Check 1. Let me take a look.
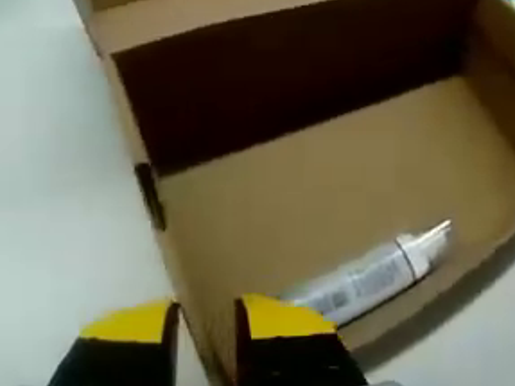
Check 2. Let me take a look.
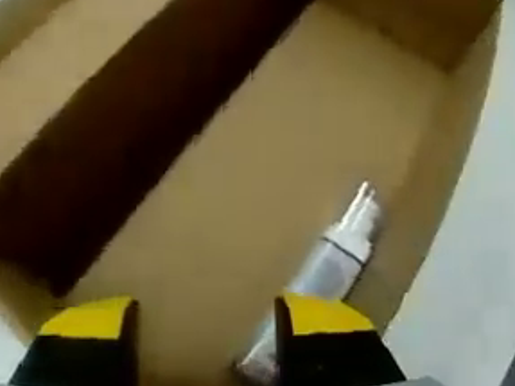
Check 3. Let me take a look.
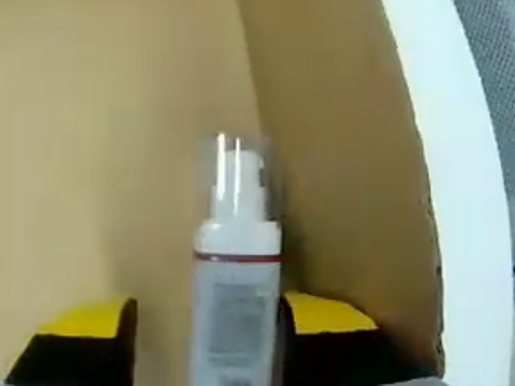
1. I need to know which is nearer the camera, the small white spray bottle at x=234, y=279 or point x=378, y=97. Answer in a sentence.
Point x=378, y=97 is closer to the camera.
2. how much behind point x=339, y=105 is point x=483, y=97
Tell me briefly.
Around 10.4 cm deeper.
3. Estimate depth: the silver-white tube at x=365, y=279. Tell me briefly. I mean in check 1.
18.8 cm or so.
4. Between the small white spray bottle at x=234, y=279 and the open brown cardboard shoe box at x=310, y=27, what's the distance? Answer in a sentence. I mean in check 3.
The distance is about 7.5 cm.
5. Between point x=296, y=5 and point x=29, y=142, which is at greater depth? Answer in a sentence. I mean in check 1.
I'd go with point x=29, y=142.
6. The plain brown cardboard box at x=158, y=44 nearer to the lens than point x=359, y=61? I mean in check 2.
yes
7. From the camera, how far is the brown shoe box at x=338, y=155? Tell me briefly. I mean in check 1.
Depth: 25.0 cm.
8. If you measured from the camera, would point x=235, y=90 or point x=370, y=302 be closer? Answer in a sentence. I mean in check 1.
Point x=370, y=302 is nearer the lens.
